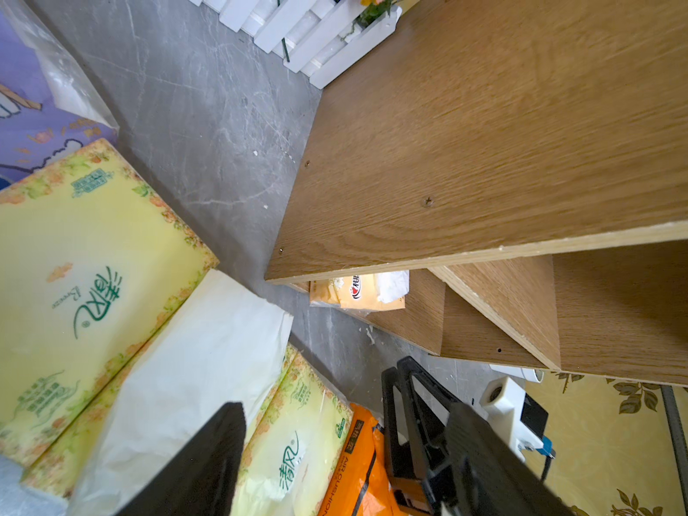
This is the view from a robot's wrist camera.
Query: what's the side-to-side gap from the fingers to the orange pack
Use a full sentence.
Result: Lining my fingers up with the orange pack takes a sideways move of 0.6 in to the right.
Query: How far above or below the gripper's pointing line is the orange pack in the wrist camera image? Use a full sentence.
Result: Looking through the wrist camera, the vertical separation between the gripper's forward line and the orange pack is 7.1 in down.
Query: How far does the arm still need to advance before the fingertips are even with the orange pack? Use a full sentence.
Result: The forward distance from the fingertips along the gripper's pointing direction to the orange pack is 2.5 in.
